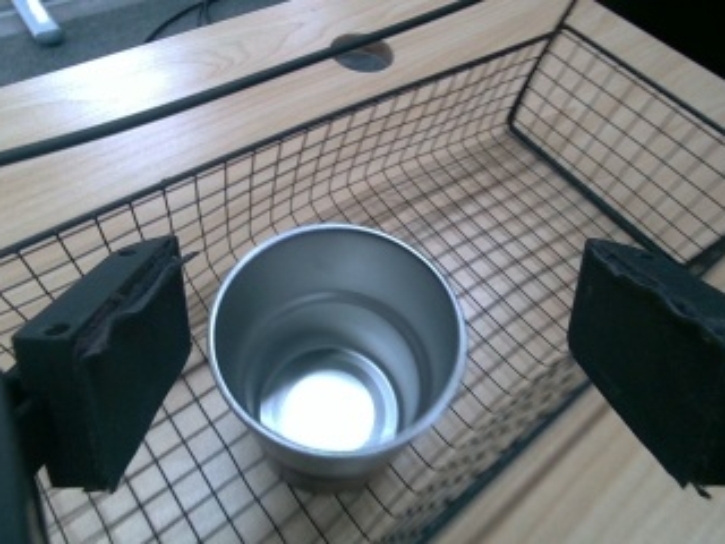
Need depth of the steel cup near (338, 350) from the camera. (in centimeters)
The camera is 21.6 cm from the steel cup near (338, 350).
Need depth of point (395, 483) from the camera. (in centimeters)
The camera is 20.9 cm from point (395, 483).
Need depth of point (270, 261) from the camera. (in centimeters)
The camera is 17.3 cm from point (270, 261).
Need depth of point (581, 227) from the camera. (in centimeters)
The camera is 30.3 cm from point (581, 227).
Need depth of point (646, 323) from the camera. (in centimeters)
The camera is 8.0 cm from point (646, 323).
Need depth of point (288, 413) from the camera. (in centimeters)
The camera is 20.6 cm from point (288, 413).
